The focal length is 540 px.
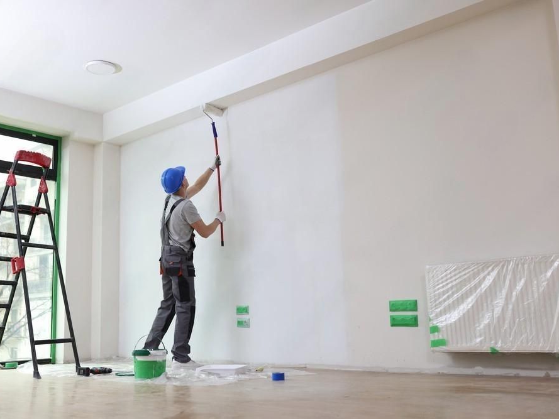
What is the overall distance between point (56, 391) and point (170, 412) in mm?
1187

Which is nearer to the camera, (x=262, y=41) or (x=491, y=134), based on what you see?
(x=491, y=134)

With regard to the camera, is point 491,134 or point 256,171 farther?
point 256,171

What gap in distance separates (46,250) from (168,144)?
5.48ft

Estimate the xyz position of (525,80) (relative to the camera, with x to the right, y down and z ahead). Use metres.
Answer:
(1.52, -0.80, 3.40)

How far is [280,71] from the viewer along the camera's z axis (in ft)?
14.5

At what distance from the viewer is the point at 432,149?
3705mm

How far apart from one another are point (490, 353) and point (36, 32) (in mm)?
3987

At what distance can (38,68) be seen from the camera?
4.80 meters

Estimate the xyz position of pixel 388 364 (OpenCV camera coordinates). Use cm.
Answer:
(74, 105, 370)

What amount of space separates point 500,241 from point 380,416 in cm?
177

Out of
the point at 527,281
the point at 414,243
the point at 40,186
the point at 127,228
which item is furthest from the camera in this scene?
the point at 127,228

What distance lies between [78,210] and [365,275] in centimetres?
331

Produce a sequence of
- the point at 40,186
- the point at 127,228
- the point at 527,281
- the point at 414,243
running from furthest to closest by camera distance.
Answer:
the point at 127,228 → the point at 40,186 → the point at 414,243 → the point at 527,281

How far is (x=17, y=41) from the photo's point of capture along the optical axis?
4.33 metres

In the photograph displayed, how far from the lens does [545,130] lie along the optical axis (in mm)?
3293

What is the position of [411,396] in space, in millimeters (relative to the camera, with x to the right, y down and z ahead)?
(600, 852, 2488)

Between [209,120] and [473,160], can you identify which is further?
[209,120]

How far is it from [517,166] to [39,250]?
4493 mm

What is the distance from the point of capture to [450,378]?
3.17 meters

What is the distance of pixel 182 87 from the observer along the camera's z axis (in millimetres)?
5171

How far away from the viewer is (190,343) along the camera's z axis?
487cm

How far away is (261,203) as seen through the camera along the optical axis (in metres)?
4.60
